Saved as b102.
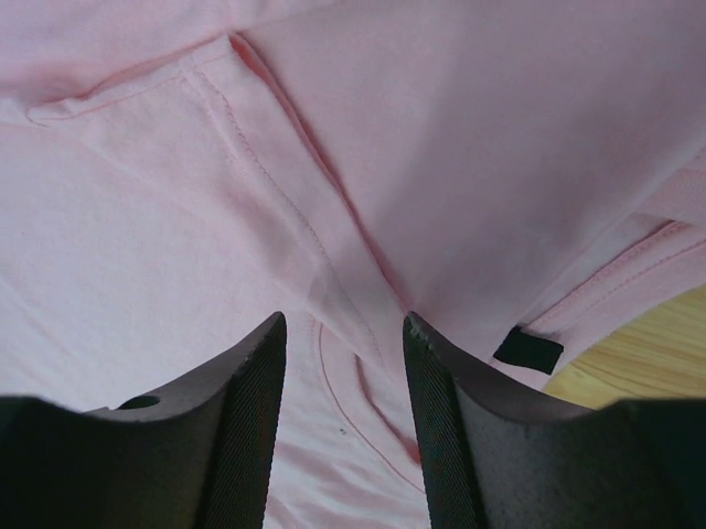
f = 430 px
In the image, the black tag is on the right.
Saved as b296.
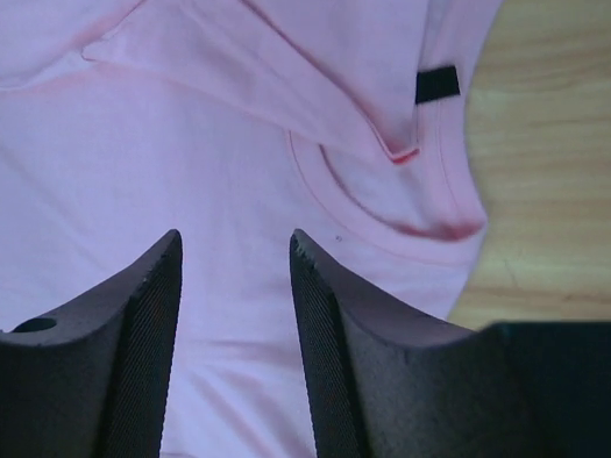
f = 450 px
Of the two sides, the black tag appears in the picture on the right.
